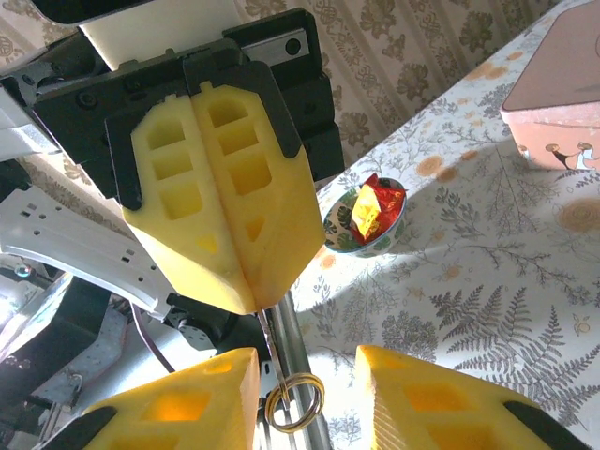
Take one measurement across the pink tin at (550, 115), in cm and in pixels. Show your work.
True size: about 15.2 cm
Opposite edges: (550, 29), (550, 168)
Size in the image = 168 - 29 = 139 px
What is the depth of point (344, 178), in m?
0.628
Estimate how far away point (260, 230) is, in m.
0.087
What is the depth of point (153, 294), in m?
0.386
